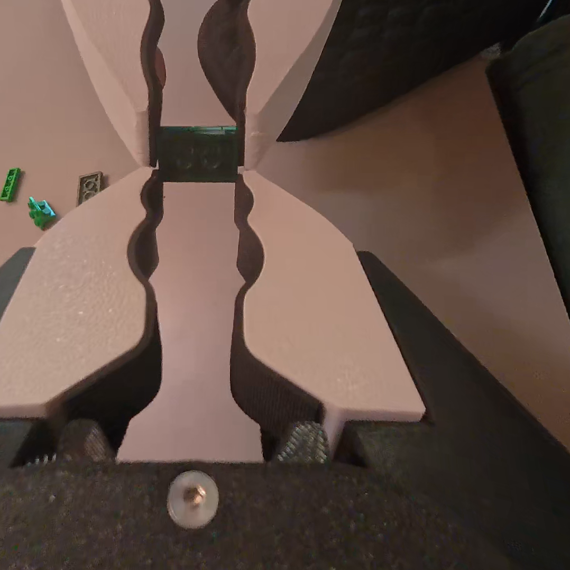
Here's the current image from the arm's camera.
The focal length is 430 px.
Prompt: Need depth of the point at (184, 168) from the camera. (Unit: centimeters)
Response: I'd estimate 12.1 centimeters.

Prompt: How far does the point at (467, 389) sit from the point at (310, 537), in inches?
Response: Close to 1.4 inches.

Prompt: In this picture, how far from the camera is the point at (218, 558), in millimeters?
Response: 50 millimeters from the camera.

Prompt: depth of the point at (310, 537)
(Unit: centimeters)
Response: Approximately 5.4 centimeters.

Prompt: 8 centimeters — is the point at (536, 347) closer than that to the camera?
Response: no

